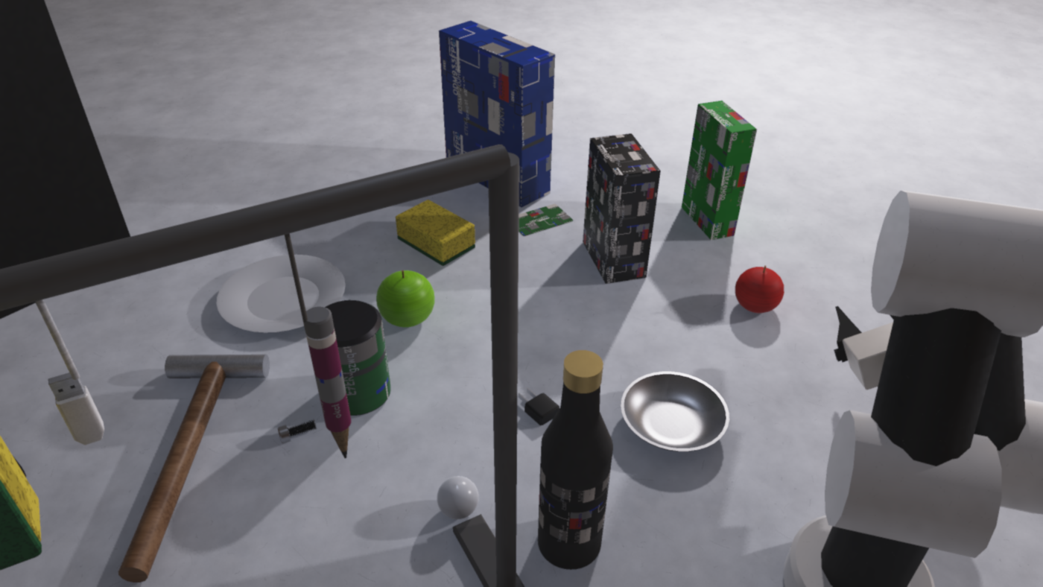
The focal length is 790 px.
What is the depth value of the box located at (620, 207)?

Depth: 97.7 centimetres.

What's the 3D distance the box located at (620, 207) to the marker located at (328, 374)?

Around 60.2 centimetres.

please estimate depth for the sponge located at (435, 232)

Looks like 107.3 centimetres.

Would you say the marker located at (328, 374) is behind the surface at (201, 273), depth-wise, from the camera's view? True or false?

false

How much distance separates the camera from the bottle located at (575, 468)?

Estimated at 63.1 centimetres.

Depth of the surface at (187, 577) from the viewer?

Looks like 70.8 centimetres.

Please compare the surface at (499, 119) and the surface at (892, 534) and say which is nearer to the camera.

The surface at (892, 534), it seems.

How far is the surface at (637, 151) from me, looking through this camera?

Approximately 99.4 centimetres.

